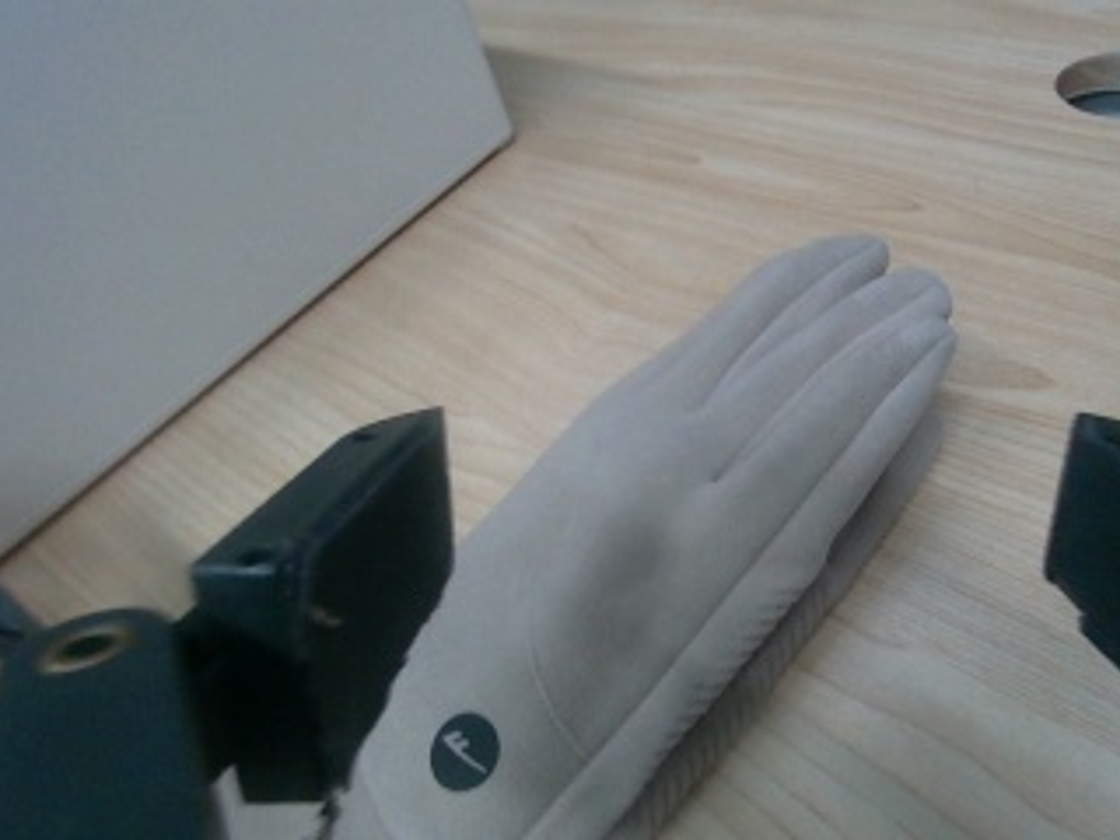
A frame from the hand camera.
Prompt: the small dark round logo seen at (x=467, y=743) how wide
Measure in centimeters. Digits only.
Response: 1.5

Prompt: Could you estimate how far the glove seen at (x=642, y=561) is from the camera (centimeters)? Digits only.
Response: 17.7

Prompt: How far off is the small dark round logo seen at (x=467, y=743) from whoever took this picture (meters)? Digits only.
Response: 0.162

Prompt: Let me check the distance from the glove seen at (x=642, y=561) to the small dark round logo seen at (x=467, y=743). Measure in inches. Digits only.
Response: 2.1

